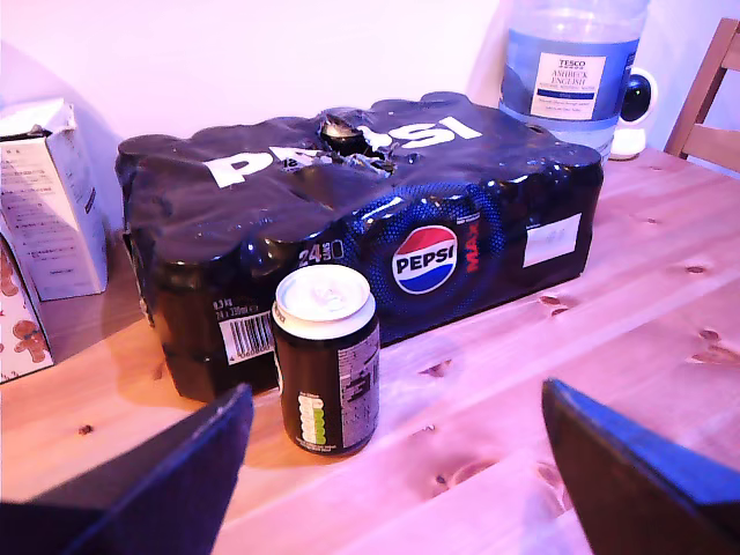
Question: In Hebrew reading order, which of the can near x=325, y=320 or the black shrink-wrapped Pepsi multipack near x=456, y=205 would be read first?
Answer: the black shrink-wrapped Pepsi multipack

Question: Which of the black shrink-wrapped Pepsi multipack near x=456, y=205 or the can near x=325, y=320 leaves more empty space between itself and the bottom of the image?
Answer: the black shrink-wrapped Pepsi multipack

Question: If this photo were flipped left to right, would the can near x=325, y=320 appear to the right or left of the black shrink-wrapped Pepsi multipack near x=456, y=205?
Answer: right

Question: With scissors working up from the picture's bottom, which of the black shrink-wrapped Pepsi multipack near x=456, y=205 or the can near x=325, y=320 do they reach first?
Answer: the can

